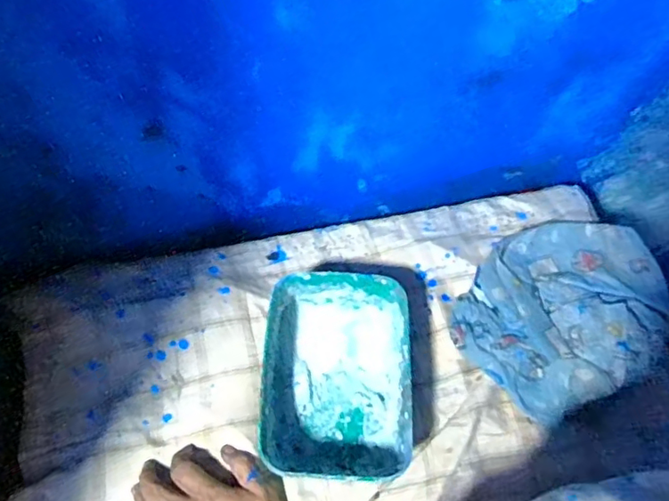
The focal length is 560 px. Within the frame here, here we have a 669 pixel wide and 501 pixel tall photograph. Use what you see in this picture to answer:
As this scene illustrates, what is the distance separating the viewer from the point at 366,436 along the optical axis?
0.590m

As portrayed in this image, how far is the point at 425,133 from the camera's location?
727 millimetres

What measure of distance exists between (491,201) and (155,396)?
1.568 feet

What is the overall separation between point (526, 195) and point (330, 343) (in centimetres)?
33.7

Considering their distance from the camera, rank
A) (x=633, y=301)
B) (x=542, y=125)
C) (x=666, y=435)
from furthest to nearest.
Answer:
1. (x=542, y=125)
2. (x=633, y=301)
3. (x=666, y=435)

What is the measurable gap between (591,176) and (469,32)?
16.65 inches

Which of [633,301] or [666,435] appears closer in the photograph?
[666,435]

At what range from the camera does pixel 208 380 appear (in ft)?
1.953

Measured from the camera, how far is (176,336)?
2.014 feet

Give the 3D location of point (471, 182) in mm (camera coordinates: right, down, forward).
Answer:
(208, -103, 875)

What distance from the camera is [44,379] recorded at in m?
0.586

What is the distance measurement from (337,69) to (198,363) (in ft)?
1.132

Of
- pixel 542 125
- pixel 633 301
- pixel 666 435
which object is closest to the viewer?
pixel 666 435

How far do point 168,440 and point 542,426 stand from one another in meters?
0.393

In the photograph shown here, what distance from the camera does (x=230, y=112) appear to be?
58.9 cm

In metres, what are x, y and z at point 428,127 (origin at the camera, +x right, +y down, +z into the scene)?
(0.117, -0.155, 0.720)

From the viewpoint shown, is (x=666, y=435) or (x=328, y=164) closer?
(x=666, y=435)

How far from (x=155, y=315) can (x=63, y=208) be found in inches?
6.18

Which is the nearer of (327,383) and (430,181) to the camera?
(327,383)

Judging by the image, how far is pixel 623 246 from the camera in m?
0.700

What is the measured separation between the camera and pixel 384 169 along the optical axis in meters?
0.762

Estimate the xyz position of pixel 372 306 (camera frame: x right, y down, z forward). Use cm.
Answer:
(4.2, 6.3, 63.5)

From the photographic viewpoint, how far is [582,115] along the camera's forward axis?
2.520 feet
